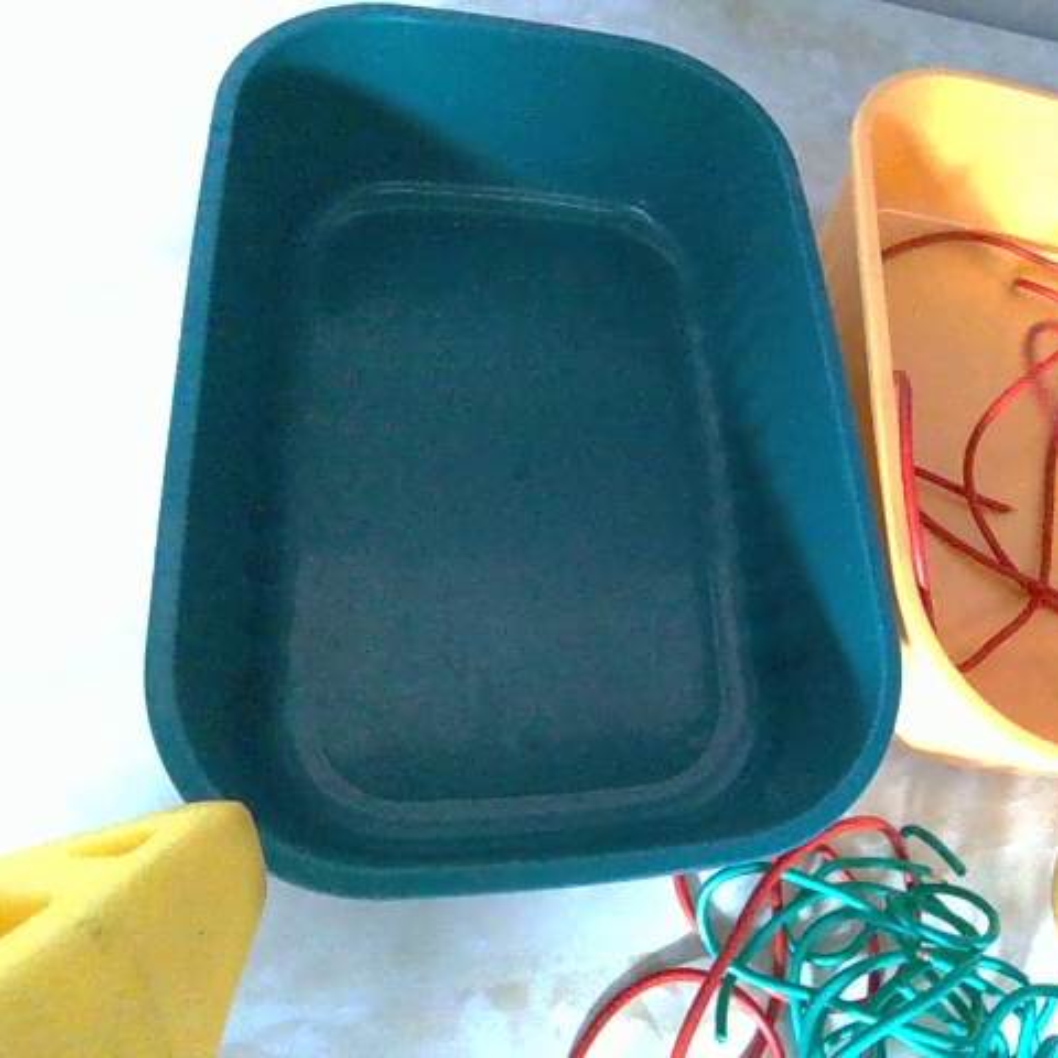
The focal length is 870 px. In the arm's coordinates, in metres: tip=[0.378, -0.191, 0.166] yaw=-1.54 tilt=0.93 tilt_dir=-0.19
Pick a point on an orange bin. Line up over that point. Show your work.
Orange bin: at (953, 148)
Where the gripper would land: (531, 896)
Offset right in the picture ≈ 0.144 m
Offset up in the picture ≈ 0.266 m
Picture right, in the arm's axes = (cos(yaw), sin(yaw)) = (cos(-1.54), sin(-1.54)) = (0.031, -1.000)
Picture up, in the arm's axes = (-sin(yaw), cos(yaw)) = (1.000, 0.031)
Move = offset right · picture right + offset up · picture up = 0.144 · (0.031, -1.000) + 0.266 · (1.000, 0.031) = (0.270, -0.136) m
Target = tip + move = (0.378, -0.191) + (0.270, -0.136) = (0.648, -0.327) m
Distance to move = √(0.270² + (-0.136)²) = 0.302 m
Lined up already (within 0.02 m)? 0.302 ≥ 0.02, so no
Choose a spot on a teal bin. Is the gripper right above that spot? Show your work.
Teal bin: at (521, 596)
Where the gripper would land: (531, 896)
Offset right in the picture ≈ 0.001 m
Offset up in the picture ≈ 0.085 m
Picture right, in the arm's axes = (cos(yaw), sin(yaw)) = (cos(-1.54), sin(-1.54)) = (0.031, -1.000)
Picture up, in the arm's axes = (-sin(yaw), cos(yaw)) = (1.000, 0.031)
Move = offset right · picture right + offset up · picture up = 0.001 · (0.031, -1.000) + 0.085 · (1.000, 0.031) = (0.085, 0.002) m
Target = tip + move = (0.378, -0.191) + (0.085, 0.002) = (0.463, -0.189) m
Distance to move = √(0.085² + 0.002²) = 0.085 m
Lined up (within 0.02 m)? 0.085 ≥ 0.02, so no
